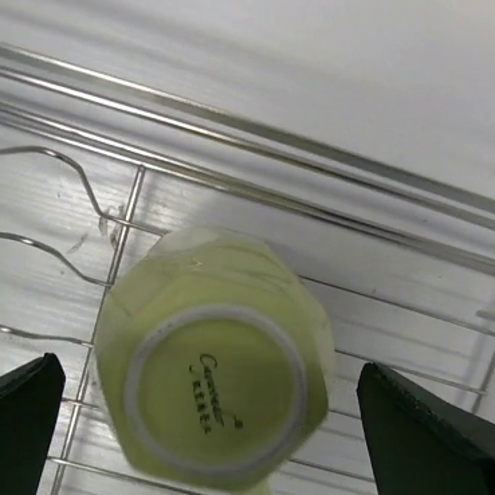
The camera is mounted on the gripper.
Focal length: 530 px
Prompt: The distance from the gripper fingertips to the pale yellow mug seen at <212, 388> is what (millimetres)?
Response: around 11 mm

